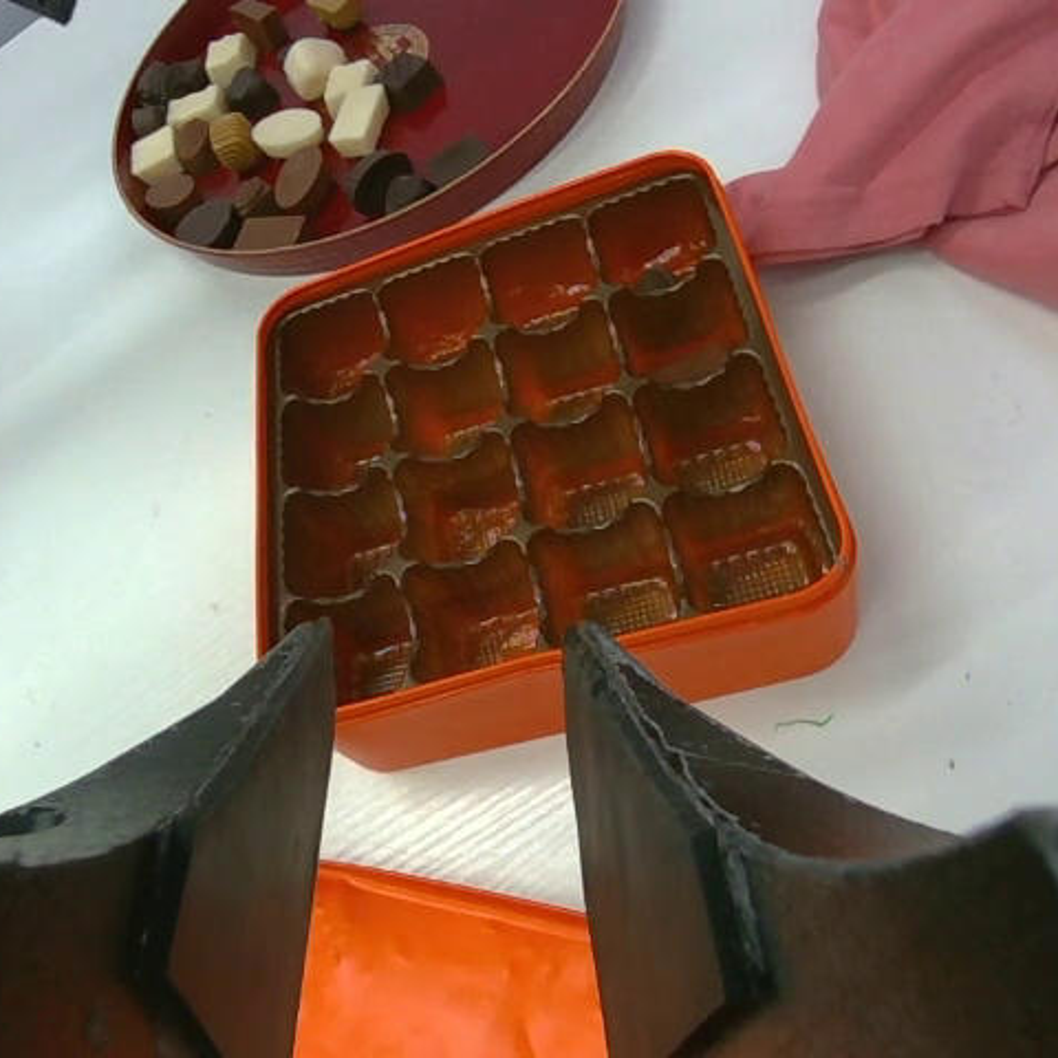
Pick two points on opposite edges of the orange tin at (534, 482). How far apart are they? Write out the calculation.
True span ≈ 18.0 cm
Edge pixels: (259, 581), (795, 390)
Apparent span = √((795 - 259)² + (581 - 390)²) = 569 px
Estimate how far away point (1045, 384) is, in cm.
31.4
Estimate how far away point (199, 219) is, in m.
0.485
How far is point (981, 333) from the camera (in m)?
0.331
